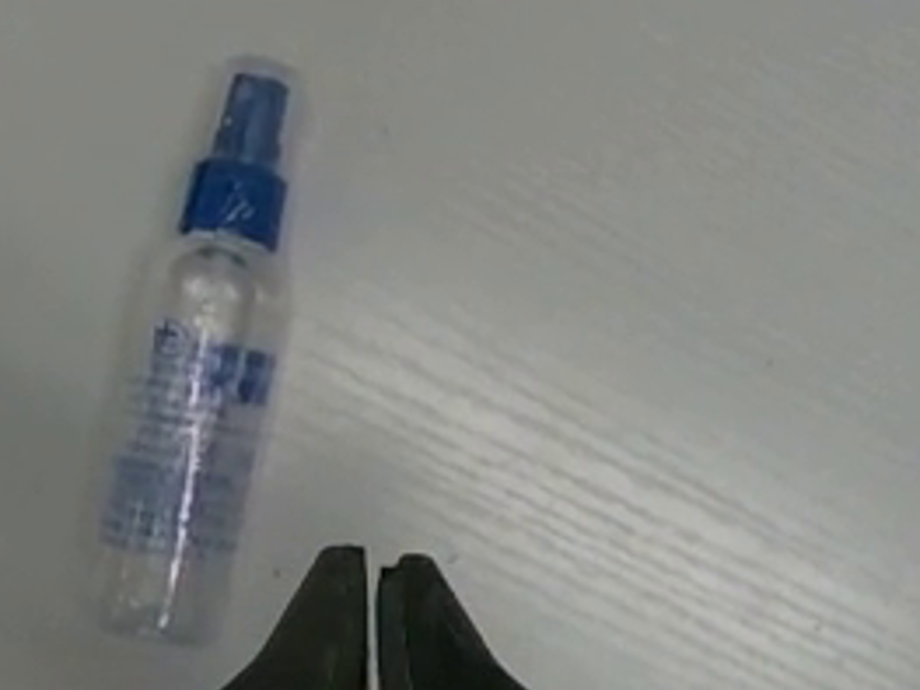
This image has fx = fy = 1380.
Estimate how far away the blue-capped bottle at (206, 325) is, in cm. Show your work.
Real size ~ 12.7 cm
Opposite edges: (138, 636), (262, 76)
Apparent size = sqrt((262 - 138)**2 + (636 - 76)**2) = 574 px
Depth = focal length * real size / apparent size = 1380 * 12.7 / 574 = 30.5 cm
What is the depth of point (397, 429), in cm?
32.5
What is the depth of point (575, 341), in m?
0.327
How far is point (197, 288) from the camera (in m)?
0.307
